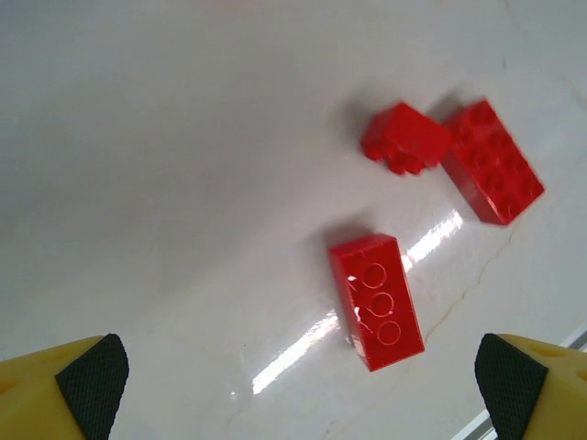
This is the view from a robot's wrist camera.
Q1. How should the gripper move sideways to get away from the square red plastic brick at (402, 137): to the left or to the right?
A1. left

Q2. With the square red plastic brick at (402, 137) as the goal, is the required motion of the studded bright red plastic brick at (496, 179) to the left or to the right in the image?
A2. left

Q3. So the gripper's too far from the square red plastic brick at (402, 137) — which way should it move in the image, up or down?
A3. up

